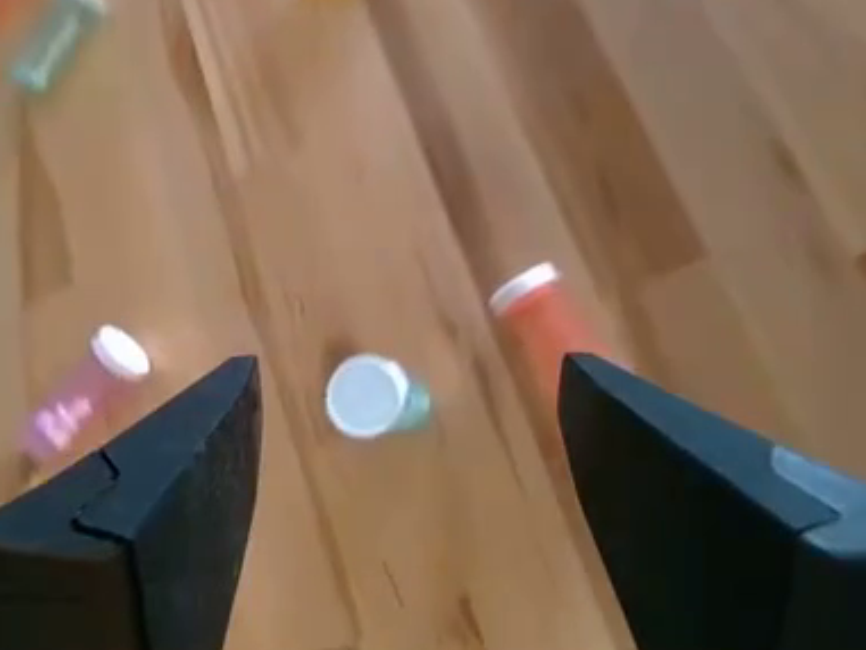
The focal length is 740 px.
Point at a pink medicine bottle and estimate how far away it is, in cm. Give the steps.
Pixel: (107, 371)
Opposite edges: (25, 449), (136, 338)
Size in pixels = √((136 − 25)² + (449 − 338)²) = 157 px
True size ≈ 7.6 cm
Distance = focal length × true size ÷ size in pixels = 740 × 7.6 ÷ 157 = 35.8 cm
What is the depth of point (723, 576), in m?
0.07
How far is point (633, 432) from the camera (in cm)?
8.4
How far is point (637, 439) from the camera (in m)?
0.08
